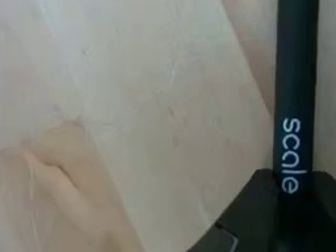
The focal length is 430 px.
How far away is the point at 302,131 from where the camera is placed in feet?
0.32

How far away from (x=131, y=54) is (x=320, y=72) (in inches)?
1.88

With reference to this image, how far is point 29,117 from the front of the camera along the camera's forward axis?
0.373 ft

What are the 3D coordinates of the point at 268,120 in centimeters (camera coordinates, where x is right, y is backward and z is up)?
(2.6, -10.6, 0.1)

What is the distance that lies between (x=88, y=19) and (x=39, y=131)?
31 millimetres

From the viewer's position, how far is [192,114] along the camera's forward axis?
0.356 ft

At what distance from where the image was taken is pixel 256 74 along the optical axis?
0.10 metres

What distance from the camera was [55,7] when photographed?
0.362 ft

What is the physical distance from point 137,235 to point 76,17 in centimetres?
5.7

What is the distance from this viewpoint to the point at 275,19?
0.10 metres

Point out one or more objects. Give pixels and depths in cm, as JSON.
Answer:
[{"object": "black pen", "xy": [298, 72], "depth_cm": 9.7}]

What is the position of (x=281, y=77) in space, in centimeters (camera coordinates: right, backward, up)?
(2.7, -9.9, 1.1)

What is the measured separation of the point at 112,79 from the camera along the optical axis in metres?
0.11

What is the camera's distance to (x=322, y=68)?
0.10 m

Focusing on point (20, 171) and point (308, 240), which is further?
point (20, 171)

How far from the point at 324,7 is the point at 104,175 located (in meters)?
0.07
